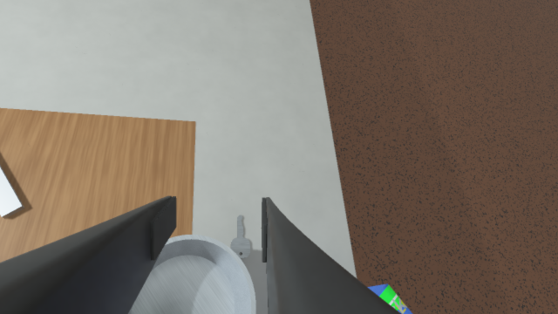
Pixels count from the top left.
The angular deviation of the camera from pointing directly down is 32°.
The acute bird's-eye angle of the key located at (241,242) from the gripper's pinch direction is 87°.
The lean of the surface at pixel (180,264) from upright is 90°.
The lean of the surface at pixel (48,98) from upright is 90°.
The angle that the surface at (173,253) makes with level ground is 81°.
